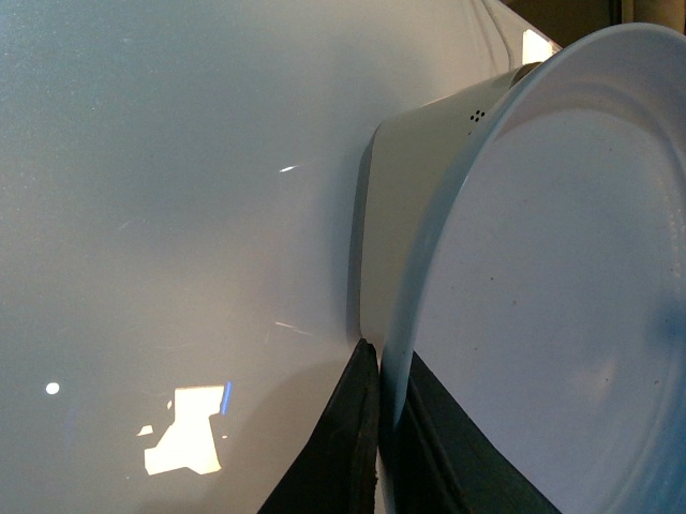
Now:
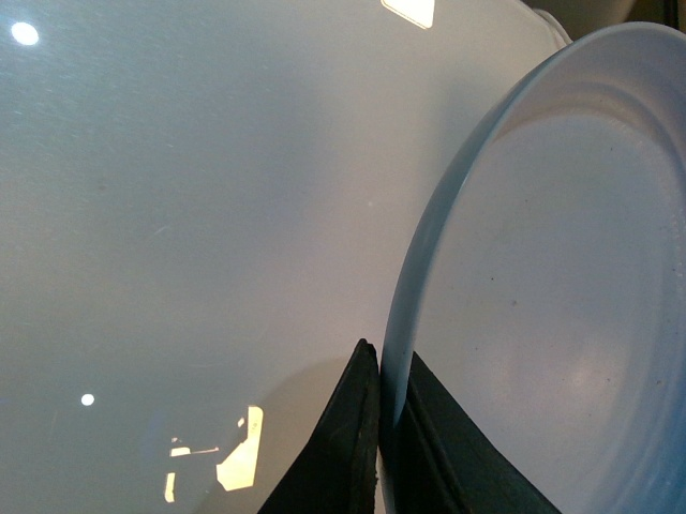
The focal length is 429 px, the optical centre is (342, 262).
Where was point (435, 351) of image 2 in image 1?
moved
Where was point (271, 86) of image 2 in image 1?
[80, 22]
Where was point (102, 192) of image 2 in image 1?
out of view
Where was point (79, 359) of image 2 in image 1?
out of view
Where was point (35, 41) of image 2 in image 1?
out of view
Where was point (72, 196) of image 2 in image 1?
out of view
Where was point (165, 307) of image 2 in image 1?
out of view
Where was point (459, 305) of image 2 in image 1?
moved
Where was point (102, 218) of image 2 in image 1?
out of view
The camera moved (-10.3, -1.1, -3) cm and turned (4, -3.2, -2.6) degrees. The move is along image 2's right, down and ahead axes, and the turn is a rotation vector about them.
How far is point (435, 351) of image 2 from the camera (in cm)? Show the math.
Same point in image 1: it moved, so can't triangulate
Depth by eye ≈ 11.6 cm
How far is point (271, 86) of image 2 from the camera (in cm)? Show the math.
Same point in image 1: (80, 22)
Lens distortion: small
With the camera's turn undone = (80, 22) rotated by (-4, 3.2, 2.6) degrees = (130, 56)
Disparity in x = 130 − 271 = -141 px
Pixels from centre = 130 − 342 = -212 px
Depth = (focal length × move right − pixels from centre × move ahead) / disparity = (429 × (-10.3) − (-212) × (-3)) / (-141) = (-4418.7 − 636) / (-141) = -5054.7 / (-141) = 35.8 cm
